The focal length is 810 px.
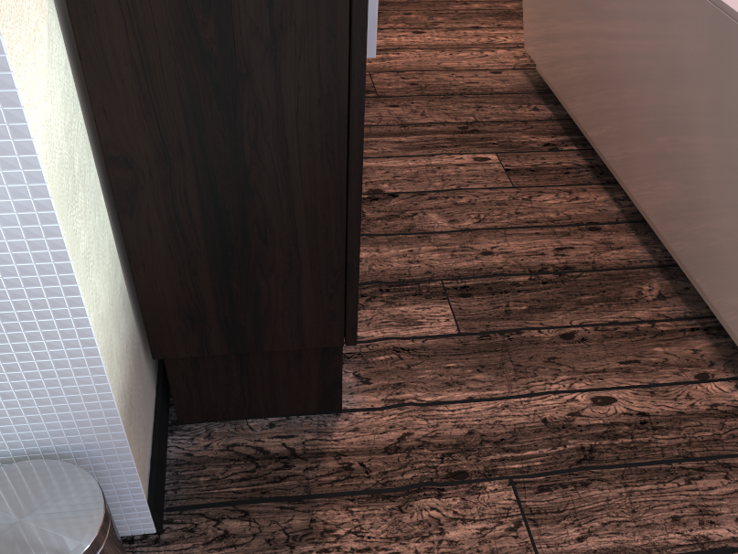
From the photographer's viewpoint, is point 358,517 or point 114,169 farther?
point 358,517

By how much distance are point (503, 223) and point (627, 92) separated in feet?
1.51

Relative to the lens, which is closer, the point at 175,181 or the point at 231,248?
the point at 175,181

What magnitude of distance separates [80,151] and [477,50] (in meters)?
2.35

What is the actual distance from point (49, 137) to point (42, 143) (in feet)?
0.11

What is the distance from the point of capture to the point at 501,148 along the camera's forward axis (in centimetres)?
253

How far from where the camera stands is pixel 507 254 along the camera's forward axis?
2076mm

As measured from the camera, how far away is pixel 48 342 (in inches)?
40.9

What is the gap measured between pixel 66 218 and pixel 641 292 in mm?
1442

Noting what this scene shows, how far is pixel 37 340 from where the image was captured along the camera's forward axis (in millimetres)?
1035

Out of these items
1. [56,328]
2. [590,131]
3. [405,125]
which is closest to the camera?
[56,328]

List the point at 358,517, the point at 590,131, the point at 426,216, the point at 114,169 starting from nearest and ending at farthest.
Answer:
1. the point at 114,169
2. the point at 358,517
3. the point at 426,216
4. the point at 590,131

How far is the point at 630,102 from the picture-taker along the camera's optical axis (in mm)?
2083

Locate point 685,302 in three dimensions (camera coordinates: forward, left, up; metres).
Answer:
(1.94, -0.77, -0.06)

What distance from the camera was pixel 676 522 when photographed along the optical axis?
4.74 feet

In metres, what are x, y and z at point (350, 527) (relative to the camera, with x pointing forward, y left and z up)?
(1.42, 0.03, -0.44)

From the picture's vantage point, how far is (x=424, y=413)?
1.63 m

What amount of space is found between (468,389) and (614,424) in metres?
0.30

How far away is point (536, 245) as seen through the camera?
6.93ft

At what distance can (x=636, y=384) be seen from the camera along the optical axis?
1.71 metres

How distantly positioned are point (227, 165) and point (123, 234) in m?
0.20

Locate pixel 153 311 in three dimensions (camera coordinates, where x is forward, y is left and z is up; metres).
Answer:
(1.35, 0.36, -0.06)

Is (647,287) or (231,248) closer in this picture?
(231,248)
